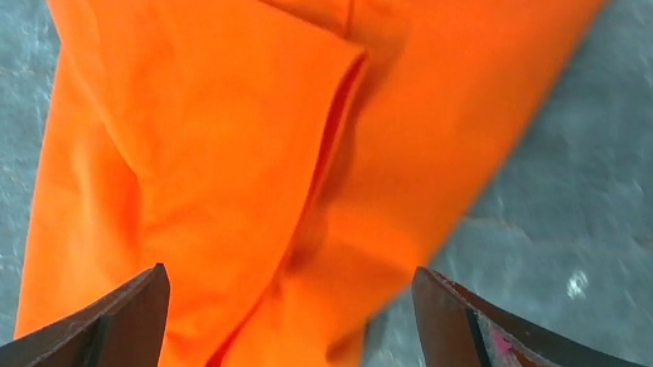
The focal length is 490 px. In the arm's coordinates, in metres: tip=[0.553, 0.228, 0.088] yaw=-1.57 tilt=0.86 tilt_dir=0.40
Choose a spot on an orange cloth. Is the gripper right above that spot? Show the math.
Orange cloth: pixel (280, 121)
Going straight down, the gripper lands at: (341, 253)
Gap right in the image ~ -0.023 m
Gap up in the image ~ 0.051 m
Image right, in the arm's axes = (cos(yaw), sin(yaw)) = (cos(-1.57), sin(-1.57)) = (0.001, -1.000)
Image up, in the arm's axes = (-sin(yaw), cos(yaw)) = (1.000, 0.001)
Move = gap right * image right + gap up * image up = -0.023 * (0.001, -1.000) + 0.051 * (1.000, 0.001) = (0.051, 0.023) m
Target = tip + move = (0.553, 0.228) + (0.051, 0.023) = (0.604, 0.251) m
Length of the move = sqrt(0.051**2 + 0.023**2) = 0.056 m
Lined up (within 0.02 m)? 0.056 >= 0.02, so no
